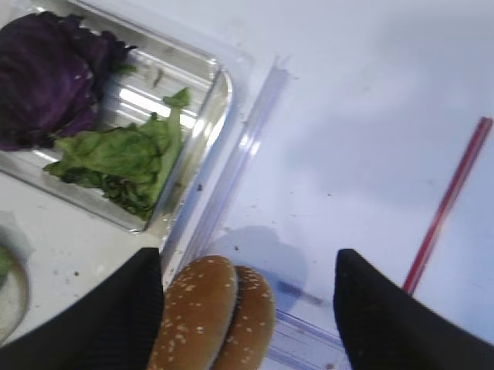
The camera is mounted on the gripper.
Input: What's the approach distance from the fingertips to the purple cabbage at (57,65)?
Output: Estimated 187 mm.
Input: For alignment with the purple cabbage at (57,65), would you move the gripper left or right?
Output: left
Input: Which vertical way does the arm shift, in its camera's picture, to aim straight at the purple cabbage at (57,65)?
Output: It has to go up to point at the purple cabbage at (57,65).
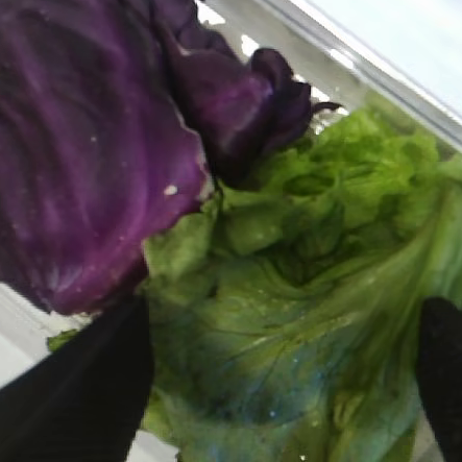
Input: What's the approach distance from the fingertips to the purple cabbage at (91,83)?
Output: Estimated 29 mm.
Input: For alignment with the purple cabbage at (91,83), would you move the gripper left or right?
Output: left
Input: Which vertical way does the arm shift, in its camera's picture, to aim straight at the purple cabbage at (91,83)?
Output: It has to go up to point at the purple cabbage at (91,83).
